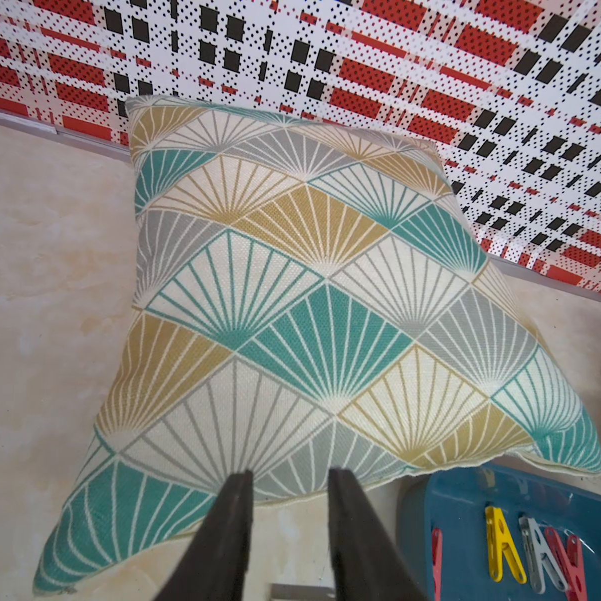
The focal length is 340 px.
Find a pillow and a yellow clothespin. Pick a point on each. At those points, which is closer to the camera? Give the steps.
Pillow: pixel (331, 336), depth ≈ 21.5 cm
Yellow clothespin: pixel (501, 547), depth ≈ 32.0 cm
Comparison: 21.5 < 32.0
Answer: pillow
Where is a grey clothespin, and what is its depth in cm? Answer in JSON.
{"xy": [541, 560], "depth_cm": 31.8}
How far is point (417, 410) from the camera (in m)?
0.228
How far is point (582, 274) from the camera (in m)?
0.635
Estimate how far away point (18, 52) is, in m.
0.430
